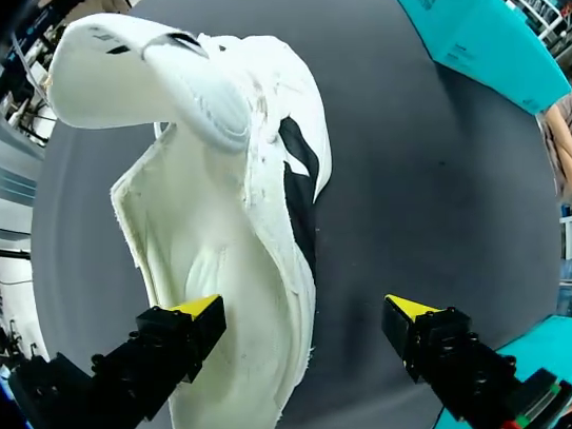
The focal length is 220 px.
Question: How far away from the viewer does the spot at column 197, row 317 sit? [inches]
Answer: 3.3

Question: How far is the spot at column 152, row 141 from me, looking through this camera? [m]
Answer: 0.191

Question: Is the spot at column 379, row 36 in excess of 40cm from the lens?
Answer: no

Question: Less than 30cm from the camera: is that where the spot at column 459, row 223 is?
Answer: yes

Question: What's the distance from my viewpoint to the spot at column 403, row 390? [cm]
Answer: 14.5

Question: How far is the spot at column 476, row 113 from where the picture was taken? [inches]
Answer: 7.5

